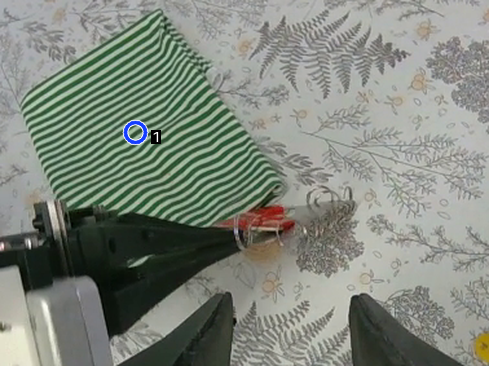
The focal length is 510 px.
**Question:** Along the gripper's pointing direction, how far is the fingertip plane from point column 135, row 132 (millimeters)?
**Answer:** 321

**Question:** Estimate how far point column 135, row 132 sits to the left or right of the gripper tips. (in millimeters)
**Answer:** left: 158

